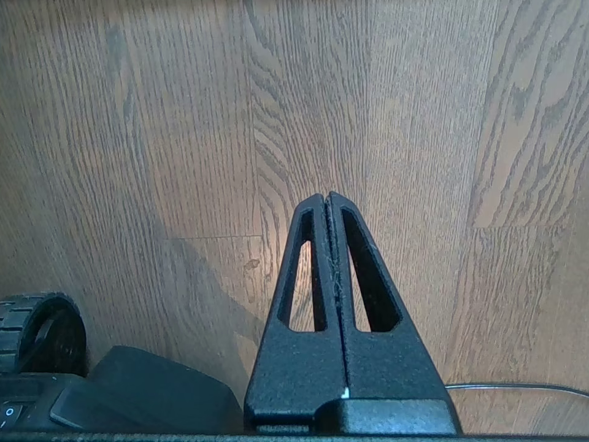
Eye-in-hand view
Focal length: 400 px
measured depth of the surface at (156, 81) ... 41.4 cm
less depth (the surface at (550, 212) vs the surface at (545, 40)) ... the surface at (545, 40)
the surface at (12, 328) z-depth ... 42.1 cm
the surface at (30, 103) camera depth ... 42.3 cm
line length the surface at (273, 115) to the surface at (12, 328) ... 36.2 cm
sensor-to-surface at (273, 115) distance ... 42.6 cm
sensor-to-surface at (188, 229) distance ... 48.2 cm
